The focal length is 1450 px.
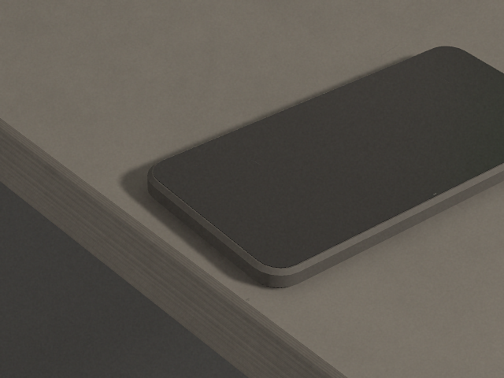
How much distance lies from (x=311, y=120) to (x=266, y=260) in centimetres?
8.4

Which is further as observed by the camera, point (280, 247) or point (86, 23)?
point (86, 23)

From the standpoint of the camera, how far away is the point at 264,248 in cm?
47.1

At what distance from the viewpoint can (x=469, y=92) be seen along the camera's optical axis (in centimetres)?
55.5

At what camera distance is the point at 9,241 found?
53.36 inches

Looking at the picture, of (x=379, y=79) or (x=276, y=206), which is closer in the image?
(x=276, y=206)

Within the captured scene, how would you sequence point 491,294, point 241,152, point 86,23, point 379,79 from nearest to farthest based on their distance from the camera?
point 491,294
point 241,152
point 379,79
point 86,23

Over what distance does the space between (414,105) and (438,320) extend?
11.3cm

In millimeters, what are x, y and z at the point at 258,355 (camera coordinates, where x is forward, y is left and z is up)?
(464, -2, -53)

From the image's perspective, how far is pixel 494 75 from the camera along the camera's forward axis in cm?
56.6

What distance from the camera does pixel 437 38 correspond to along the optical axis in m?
0.60

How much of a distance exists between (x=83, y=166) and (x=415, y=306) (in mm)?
132

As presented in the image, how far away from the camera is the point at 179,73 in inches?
22.49

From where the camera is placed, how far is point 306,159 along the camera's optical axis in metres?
0.51

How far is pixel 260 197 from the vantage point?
0.49m

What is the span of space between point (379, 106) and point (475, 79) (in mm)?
45

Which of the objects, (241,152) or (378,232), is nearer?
(378,232)

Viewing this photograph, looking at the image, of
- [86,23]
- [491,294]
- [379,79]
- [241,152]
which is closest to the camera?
[491,294]

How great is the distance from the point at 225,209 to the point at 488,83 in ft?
0.44

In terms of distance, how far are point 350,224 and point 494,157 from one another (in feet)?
0.23

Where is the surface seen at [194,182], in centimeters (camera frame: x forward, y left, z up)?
(49.9, 2.0, 0.2)

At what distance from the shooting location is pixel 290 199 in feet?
1.62

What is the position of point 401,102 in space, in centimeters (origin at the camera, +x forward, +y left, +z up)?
(54.6, -5.6, 3.2)
